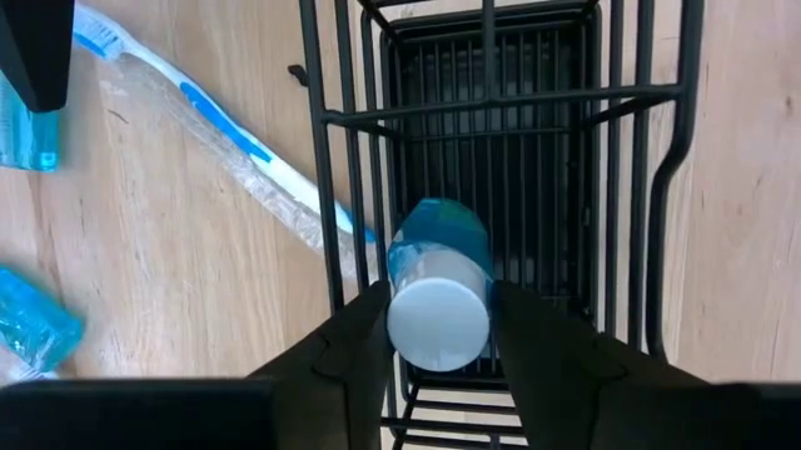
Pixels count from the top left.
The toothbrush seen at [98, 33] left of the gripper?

yes

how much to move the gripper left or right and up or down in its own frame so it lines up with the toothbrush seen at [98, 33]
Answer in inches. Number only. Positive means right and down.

[-6.0, -2.9]

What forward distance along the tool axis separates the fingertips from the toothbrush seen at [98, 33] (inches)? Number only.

4.3

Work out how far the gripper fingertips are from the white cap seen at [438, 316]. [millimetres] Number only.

19

